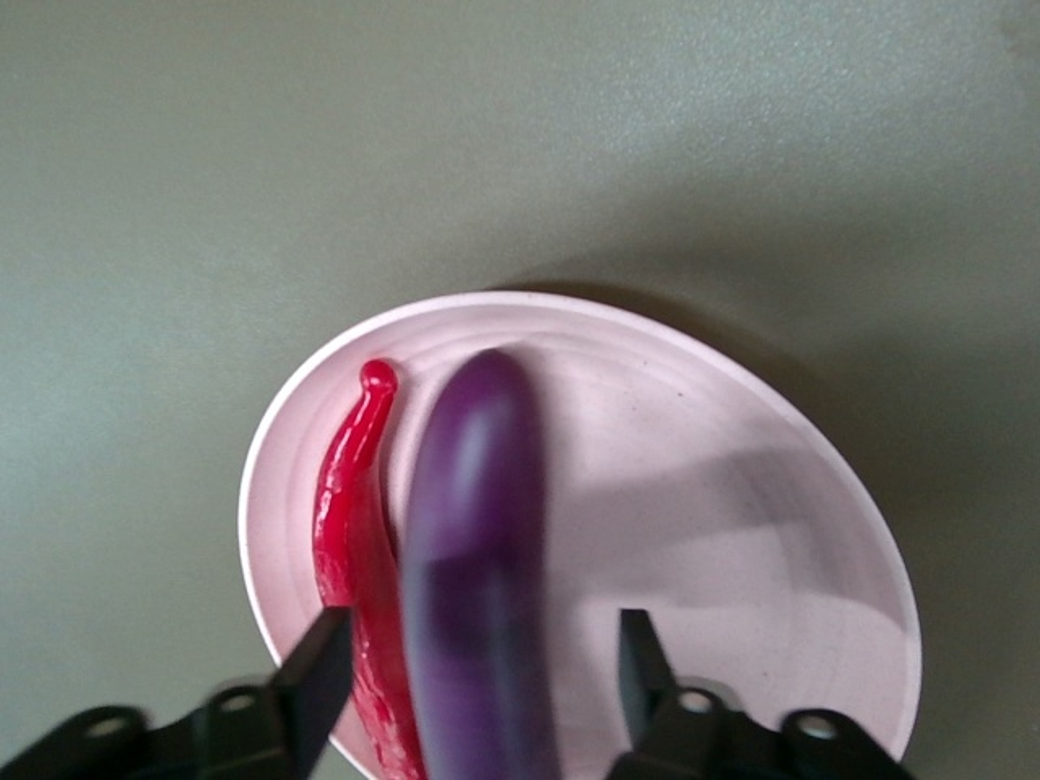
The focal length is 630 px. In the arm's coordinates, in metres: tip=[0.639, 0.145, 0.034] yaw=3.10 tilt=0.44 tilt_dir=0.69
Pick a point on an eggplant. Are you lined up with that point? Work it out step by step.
Eggplant: at (476, 554)
Going straight down, the gripper lands at: (485, 635)
Gap right in the picture ≈ -0.003 m
Gap up in the picture ≈ 0.022 m
Picture right, in the arm's axes = (cos(yaw), sin(yaw)) = (cos(3.10), sin(3.10)) = (-0.999, 0.042)
Picture up, in the arm's axes = (-sin(yaw), cos(yaw)) = (-0.042, -0.999)
Move = gap right · picture right + gap up · picture up = -0.003 · (-0.999, 0.042) + 0.022 · (-0.042, -0.999) = (0.002, -0.022) m
New position = tip + move = (0.639, 0.145) + (0.002, -0.022) = (0.641, 0.123) m
Length of the move = √(0.002² + (-0.022)²) = 0.022 m
Lined up (within 0.02 m)? 0.022 ≥ 0.02, so no
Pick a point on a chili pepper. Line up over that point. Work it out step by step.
Chili pepper: at (355, 520)
Going straight down, the gripper lands at: (485, 635)
Gap right in the picture ≈ -0.050 m
Gap up in the picture ≈ 0.014 m
Picture right, in the arm's axes = (cos(yaw), sin(yaw)) = (cos(3.10), sin(3.10)) = (-0.999, 0.042)
Picture up, in the arm's axes = (-sin(yaw), cos(yaw)) = (-0.042, -0.999)
Move = gap right · picture right + gap up · picture up = -0.050 · (-0.999, 0.042) + 0.014 · (-0.042, -0.999) = (0.049, -0.016) m
New position = tip + move = (0.639, 0.145) + (0.049, -0.016) = (0.688, 0.129) m
Length of the move = √(0.049² + (-0.016)²) = 0.052 m
Lined up already (within 0.02 m)? 0.052 ≥ 0.02, so no
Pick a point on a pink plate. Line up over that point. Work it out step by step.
Pink plate: at (762, 520)
Going straight down, the gripper lands at: (485, 635)
Gap right in the picture ≈ 0.065 m
Gap up in the picture ≈ 0.026 m
Picture right, in the arm's axes = (cos(yaw), sin(yaw)) = (cos(3.10), sin(3.10)) = (-0.999, 0.042)
Picture up, in the arm's axes = (-sin(yaw), cos(yaw)) = (-0.042, -0.999)
Move = gap right · picture right + gap up · picture up = 0.065 · (-0.999, 0.042) + 0.026 · (-0.042, -0.999) = (-0.066, -0.023) m
New position = tip + move = (0.639, 0.145) + (-0.066, -0.023) = (0.573, 0.122) m
Length of the move = √((-0.066)² + (-0.023)²) = 0.070 m
Lined up already (within 0.02 m)? 0.070 ≥ 0.02, so no
